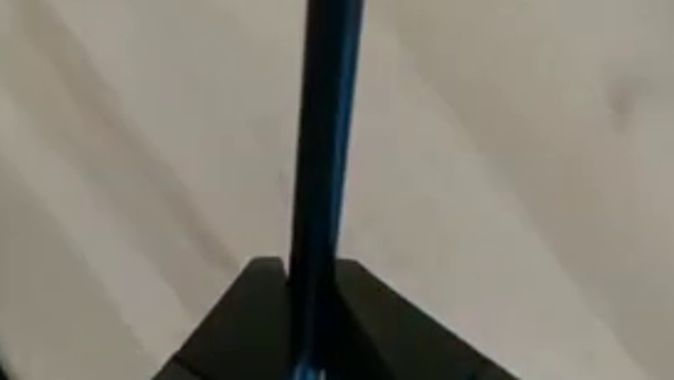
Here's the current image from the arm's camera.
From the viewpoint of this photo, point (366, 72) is thirty centimetres away.
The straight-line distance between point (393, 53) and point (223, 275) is ten centimetres.
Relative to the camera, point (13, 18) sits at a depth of twenty-nine centimetres.
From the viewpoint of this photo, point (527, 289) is thirty centimetres away.
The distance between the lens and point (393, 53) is thirty centimetres.
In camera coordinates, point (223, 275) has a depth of thirty centimetres.
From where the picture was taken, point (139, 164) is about twenty-nine centimetres away.
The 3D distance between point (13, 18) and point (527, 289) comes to twenty-two centimetres.
